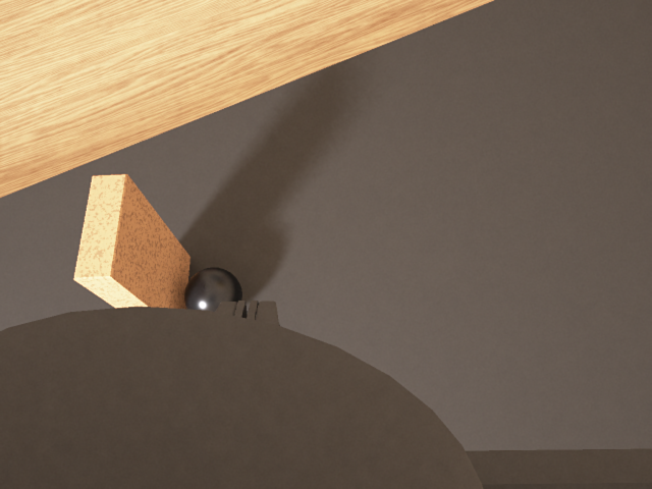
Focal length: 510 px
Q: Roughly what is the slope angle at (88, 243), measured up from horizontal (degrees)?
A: 0
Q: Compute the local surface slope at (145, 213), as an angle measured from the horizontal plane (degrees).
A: 90
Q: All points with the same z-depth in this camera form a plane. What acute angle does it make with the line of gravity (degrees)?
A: 67
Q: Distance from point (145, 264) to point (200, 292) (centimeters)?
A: 5
